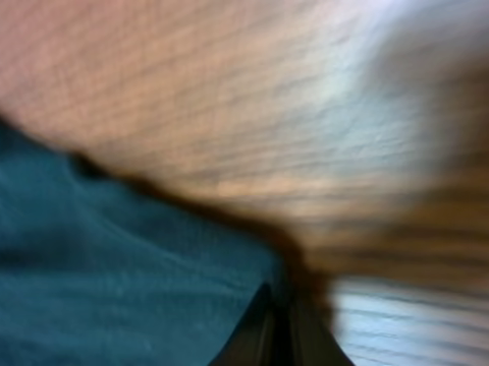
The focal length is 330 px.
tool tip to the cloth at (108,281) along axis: 3.6 cm
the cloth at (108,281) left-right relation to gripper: Left
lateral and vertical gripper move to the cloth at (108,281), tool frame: 7.3 cm left, then 2.4 cm down
